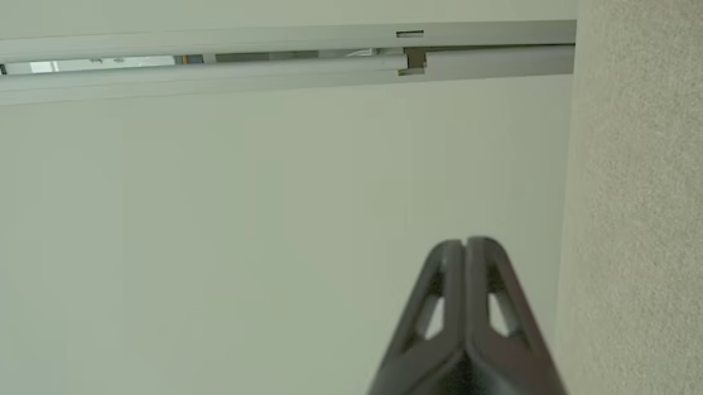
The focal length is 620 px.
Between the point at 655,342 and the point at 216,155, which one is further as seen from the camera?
the point at 216,155

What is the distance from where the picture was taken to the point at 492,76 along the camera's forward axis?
0.80 metres

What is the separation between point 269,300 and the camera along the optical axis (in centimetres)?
96.9

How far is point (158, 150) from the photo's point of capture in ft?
2.82

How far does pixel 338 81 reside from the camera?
0.81 metres

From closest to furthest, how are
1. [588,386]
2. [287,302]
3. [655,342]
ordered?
[655,342] < [588,386] < [287,302]

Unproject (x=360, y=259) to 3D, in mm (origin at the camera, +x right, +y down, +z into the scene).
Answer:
(14, 93, 934)

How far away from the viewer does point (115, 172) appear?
87.6cm

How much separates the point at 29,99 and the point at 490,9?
58.7cm

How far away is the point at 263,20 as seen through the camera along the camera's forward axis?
2.658 feet

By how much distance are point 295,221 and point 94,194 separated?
268 mm

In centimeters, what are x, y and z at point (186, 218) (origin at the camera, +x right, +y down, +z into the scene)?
(-22.6, 3.1, 90.6)

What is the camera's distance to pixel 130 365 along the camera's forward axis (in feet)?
3.36

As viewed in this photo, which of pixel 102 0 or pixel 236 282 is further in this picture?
pixel 236 282

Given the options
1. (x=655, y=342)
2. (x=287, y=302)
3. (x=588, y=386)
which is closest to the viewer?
(x=655, y=342)

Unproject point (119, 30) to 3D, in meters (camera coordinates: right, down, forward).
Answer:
(-0.283, -0.205, 0.816)

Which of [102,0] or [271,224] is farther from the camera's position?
[271,224]

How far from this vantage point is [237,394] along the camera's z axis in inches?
41.36

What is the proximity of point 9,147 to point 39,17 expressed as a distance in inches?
6.83

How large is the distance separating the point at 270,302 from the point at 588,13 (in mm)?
694

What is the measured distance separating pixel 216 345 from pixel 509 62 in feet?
2.02

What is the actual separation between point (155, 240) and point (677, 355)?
0.77 m

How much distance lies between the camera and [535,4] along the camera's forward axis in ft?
2.54
